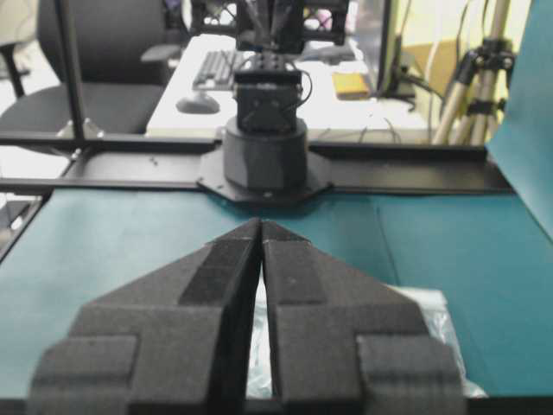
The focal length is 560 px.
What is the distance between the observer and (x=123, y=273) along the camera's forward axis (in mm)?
632

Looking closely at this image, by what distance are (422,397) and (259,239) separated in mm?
72

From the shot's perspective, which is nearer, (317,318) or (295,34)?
(317,318)

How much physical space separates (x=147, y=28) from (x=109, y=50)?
0.552ft

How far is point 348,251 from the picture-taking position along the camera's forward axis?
69.0cm

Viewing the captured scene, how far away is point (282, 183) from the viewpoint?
776 mm

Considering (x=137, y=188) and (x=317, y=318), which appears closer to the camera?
(x=317, y=318)

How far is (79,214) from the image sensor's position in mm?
735

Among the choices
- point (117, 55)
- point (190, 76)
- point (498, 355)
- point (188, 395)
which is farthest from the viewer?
point (117, 55)

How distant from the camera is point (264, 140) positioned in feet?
2.46

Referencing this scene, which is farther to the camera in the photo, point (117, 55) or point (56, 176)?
point (117, 55)

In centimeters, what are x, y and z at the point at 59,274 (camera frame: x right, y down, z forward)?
(-23.9, 6.5, 62.6)

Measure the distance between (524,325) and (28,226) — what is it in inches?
23.26

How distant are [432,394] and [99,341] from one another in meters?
0.05

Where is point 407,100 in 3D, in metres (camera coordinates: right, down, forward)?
(0.297, -0.255, 1.248)

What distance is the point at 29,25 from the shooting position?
1972 millimetres

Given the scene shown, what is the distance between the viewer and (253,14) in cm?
65.1

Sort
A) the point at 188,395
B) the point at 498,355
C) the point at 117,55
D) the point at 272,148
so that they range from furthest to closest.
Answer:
the point at 117,55, the point at 272,148, the point at 498,355, the point at 188,395

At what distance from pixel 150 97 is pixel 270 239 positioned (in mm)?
1870

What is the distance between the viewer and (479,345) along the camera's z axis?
1.834 feet

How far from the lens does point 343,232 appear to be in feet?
2.39

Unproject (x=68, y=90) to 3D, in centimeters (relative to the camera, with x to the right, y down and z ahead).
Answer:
(-32.6, -19.9, 89.3)

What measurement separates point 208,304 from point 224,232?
0.62 meters
